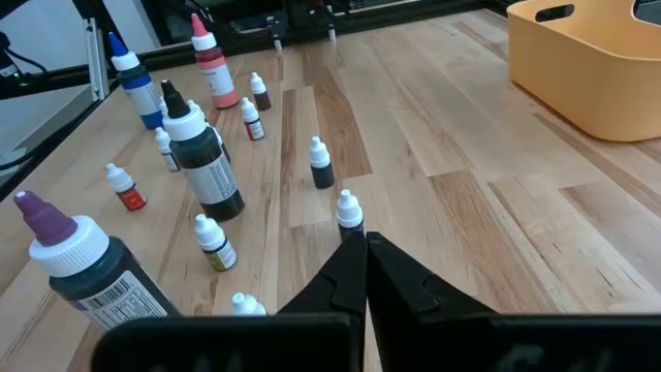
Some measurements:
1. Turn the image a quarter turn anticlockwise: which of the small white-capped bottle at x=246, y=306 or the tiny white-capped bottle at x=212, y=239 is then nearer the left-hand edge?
the tiny white-capped bottle
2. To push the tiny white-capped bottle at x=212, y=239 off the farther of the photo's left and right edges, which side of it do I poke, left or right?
left
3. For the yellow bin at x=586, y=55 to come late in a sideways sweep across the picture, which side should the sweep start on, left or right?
left
